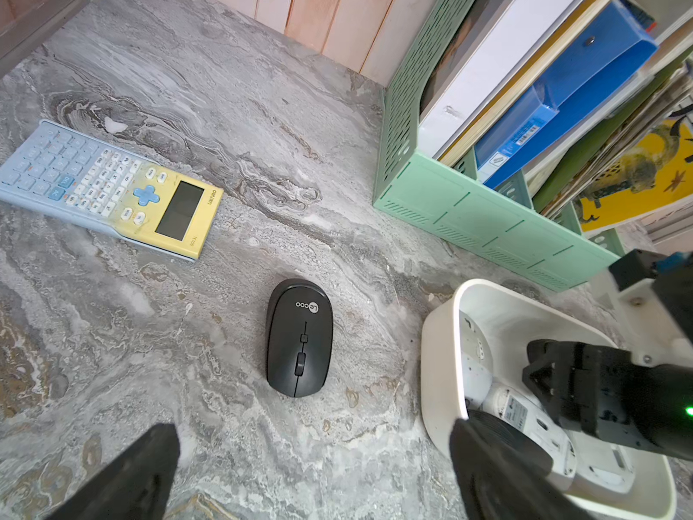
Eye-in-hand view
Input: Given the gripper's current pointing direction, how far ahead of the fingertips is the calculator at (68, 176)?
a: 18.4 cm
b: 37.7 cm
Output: a
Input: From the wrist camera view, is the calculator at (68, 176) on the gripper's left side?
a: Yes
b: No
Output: a
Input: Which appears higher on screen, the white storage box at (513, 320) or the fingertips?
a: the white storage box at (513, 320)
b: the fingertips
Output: a
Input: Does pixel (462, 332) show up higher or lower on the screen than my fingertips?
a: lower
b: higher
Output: b
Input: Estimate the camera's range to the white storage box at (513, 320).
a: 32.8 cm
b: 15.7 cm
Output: a
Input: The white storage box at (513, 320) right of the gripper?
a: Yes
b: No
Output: a
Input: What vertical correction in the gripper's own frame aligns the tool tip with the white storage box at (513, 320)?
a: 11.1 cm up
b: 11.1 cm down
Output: b
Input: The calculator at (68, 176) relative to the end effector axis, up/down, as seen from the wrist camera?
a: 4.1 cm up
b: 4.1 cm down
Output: a
